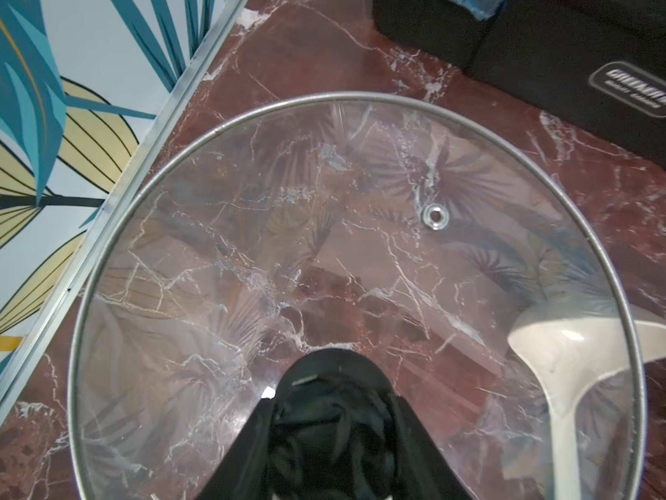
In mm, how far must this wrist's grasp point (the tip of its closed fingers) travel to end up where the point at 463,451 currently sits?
177

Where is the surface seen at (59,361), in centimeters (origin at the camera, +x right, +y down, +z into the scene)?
(-22.0, 8.3, 22.2)

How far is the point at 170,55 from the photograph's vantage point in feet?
0.94

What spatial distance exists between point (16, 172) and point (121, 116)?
0.09 m

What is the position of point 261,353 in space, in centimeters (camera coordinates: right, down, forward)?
(-5.6, 7.6, 21.7)

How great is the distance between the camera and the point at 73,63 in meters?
0.21

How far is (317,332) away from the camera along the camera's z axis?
222 millimetres

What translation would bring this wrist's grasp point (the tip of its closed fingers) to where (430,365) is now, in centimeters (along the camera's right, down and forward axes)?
(7.6, 3.4, 12.4)

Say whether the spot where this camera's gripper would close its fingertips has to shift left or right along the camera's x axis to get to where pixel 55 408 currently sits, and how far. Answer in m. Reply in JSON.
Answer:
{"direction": "left", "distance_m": 0.217}

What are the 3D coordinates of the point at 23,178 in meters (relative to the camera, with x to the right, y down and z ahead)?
(-0.242, -0.052, 0.215)

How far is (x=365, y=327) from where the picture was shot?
22.3 centimetres

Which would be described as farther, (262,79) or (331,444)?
(262,79)

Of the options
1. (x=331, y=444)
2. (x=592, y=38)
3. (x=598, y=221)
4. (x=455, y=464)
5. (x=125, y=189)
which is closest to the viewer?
(x=331, y=444)

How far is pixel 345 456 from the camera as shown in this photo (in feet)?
0.22

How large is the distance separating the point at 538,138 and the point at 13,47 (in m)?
0.39

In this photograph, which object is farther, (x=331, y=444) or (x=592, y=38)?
(x=592, y=38)

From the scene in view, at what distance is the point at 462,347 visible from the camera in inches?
8.68

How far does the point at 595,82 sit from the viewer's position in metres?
0.20

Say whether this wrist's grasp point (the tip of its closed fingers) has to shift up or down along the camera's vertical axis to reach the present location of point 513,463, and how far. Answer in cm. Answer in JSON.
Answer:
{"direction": "down", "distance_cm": 9.9}

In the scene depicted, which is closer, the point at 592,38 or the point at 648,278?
the point at 592,38

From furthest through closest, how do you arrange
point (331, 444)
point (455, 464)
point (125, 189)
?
point (125, 189) > point (455, 464) > point (331, 444)

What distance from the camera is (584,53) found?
0.607 feet

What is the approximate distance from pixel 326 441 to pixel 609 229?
11.31 inches

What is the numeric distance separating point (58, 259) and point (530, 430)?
43.8 cm

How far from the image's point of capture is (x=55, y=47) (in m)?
0.20

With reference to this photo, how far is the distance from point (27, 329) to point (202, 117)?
260 mm

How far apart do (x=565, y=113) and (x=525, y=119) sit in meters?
0.03
